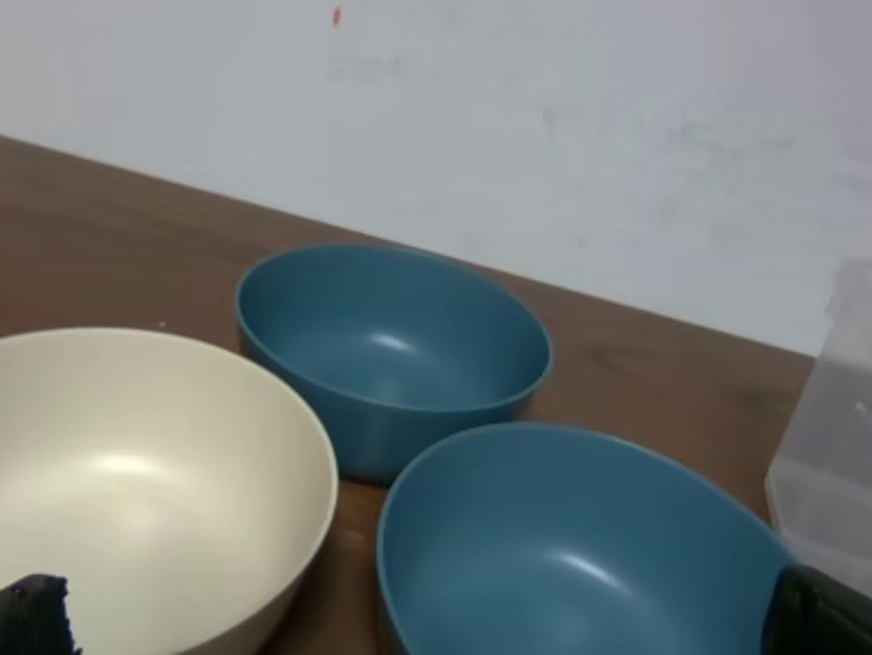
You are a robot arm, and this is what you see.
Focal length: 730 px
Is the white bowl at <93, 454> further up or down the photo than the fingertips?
up

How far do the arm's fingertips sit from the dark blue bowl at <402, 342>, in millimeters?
373 millimeters

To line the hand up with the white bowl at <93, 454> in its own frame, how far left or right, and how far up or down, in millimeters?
left 138 millimeters, down 111 millimeters

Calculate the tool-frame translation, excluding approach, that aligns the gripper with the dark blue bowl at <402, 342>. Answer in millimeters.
left 1 millimeter / down 127 millimeters

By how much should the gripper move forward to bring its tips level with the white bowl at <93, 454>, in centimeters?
19.8 centimeters

